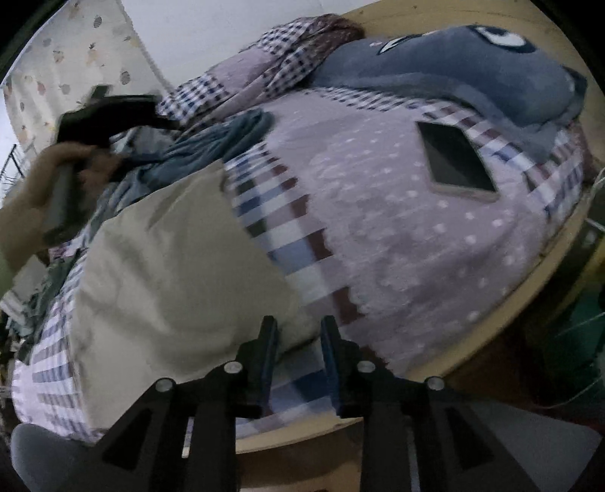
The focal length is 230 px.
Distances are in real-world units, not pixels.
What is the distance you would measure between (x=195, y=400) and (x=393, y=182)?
22.0 cm

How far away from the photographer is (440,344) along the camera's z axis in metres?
0.16

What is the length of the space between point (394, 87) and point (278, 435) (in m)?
0.66

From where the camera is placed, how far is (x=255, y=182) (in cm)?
27.2

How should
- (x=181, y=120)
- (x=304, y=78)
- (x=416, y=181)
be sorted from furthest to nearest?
(x=304, y=78) → (x=181, y=120) → (x=416, y=181)

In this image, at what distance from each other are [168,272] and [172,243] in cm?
3.6

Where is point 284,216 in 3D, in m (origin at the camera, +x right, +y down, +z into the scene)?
(-0.013, -0.041, 0.203)

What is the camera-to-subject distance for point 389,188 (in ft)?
0.64

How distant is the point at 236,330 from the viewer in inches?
6.17

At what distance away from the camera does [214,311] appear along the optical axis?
0.17m

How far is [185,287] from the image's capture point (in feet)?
0.59

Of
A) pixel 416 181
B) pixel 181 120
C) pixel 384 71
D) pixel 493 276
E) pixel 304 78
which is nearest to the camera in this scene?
pixel 493 276

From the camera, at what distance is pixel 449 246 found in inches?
6.01

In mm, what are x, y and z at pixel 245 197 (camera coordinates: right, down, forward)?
(-59, -74, 253)

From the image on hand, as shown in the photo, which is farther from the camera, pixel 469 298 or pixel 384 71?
pixel 384 71

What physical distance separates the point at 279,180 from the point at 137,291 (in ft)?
0.64

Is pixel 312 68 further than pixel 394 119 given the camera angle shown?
Yes

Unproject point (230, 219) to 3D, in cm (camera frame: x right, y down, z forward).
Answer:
(-6.8, -4.4, 22.6)

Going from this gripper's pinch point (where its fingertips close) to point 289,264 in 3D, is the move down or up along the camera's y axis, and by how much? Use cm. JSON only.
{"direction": "up", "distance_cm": 3.5}

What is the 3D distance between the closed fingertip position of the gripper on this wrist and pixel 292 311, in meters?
0.03

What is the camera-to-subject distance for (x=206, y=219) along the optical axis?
233mm

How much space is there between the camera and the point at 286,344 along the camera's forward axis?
150 mm

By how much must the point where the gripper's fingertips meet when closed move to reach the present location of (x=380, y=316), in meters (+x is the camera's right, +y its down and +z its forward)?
(0.056, 0.001, 0.022)

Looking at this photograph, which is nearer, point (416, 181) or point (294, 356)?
point (294, 356)

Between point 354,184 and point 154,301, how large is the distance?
21.4 centimetres

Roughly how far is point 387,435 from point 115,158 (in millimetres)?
363

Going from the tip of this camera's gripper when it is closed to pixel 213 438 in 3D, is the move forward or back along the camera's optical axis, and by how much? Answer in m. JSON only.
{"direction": "back", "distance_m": 0.083}
